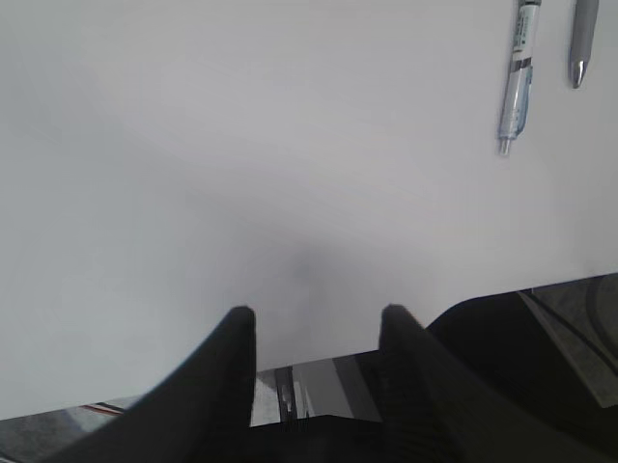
### What depth does the camera see the surface at x=522, y=186 at?
About 30.1 centimeters

### Compute the depth of the surface at x=282, y=256 in camera coordinates.
About 29.2 centimeters

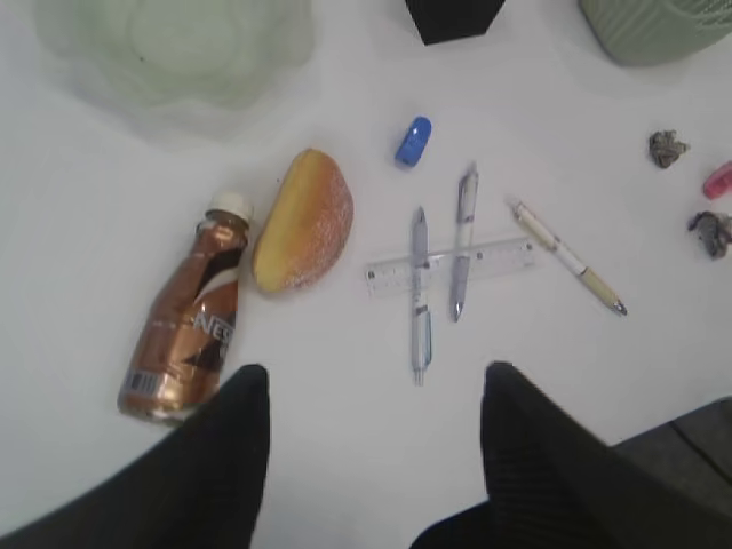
### What depth does the camera see the surface at x=697, y=212 at?
About 57.3 centimeters

### Compute the depth of the surface at x=405, y=220 in camera coordinates.
About 48.8 centimeters

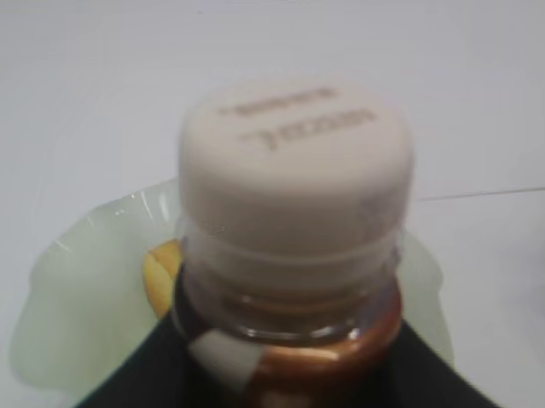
### What depth does the camera see the surface at x=45, y=256 at?
About 30.1 centimeters

### Compute the depth of the surface at x=160, y=365 in camera coordinates.
About 8.7 centimeters

